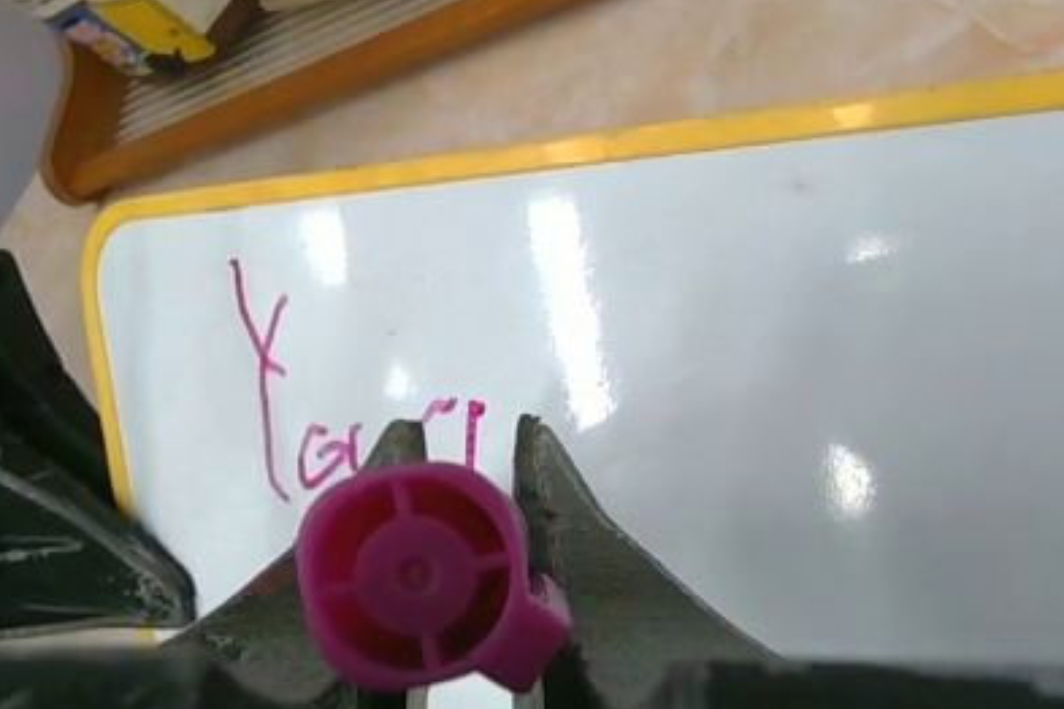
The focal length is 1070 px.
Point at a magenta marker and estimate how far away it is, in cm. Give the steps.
Pixel: (420, 596)
Edge pixels: (433, 464), (433, 683)
Span in the image = 683 - 464 = 219 px
Real span: about 1.5 cm
Depth = focal length * real span / span in the image = 1070 * 1.5 / 219 = 7.3 cm
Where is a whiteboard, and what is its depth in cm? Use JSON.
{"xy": [1011, 388], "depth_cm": 15.7}
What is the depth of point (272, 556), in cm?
26.0
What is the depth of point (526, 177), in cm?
19.9
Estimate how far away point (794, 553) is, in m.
0.18
